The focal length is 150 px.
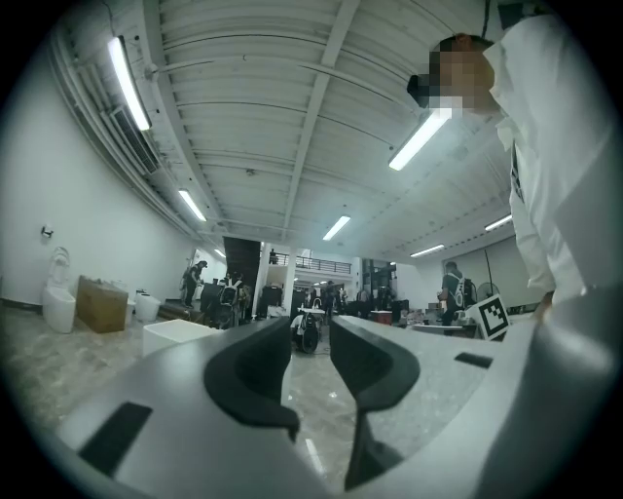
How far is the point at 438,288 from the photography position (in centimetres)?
433.5

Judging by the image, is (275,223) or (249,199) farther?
(275,223)

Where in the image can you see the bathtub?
[175, 335]

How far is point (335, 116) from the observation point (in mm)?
1273

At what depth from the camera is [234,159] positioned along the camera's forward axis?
1.89m

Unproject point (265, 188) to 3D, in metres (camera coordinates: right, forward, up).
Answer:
(-0.790, 2.520, 1.068)

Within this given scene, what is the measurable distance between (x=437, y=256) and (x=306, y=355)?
18.764ft

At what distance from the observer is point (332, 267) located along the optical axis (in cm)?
578.1

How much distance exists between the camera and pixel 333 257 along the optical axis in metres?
5.92

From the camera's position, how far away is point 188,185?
2.37m

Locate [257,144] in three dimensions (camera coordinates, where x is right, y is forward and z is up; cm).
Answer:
(-68.0, 167.1, 136.4)

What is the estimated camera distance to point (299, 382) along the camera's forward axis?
5.178ft

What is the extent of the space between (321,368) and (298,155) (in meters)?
3.19

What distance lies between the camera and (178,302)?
369.4 cm

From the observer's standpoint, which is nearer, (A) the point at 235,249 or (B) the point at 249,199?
(B) the point at 249,199

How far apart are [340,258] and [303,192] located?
392.6 cm

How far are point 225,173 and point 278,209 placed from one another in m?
1.31

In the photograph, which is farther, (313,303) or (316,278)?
(316,278)
